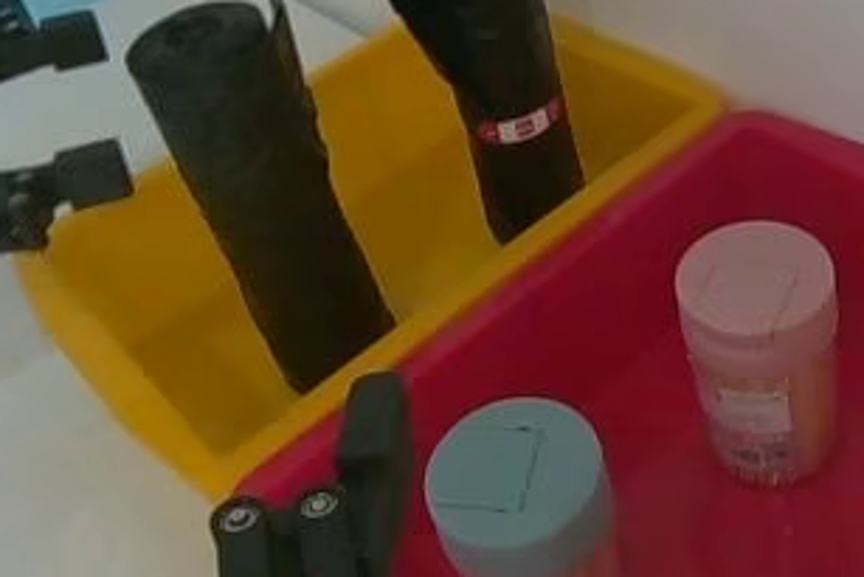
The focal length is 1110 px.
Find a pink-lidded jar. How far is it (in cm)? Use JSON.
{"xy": [758, 280], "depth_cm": 34.0}
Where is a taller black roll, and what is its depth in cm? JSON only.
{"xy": [220, 80], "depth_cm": 34.1}
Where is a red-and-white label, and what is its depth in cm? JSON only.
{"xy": [496, 130], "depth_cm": 43.4}
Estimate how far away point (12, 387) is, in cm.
47.6
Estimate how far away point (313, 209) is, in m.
0.385
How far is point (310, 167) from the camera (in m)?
0.380
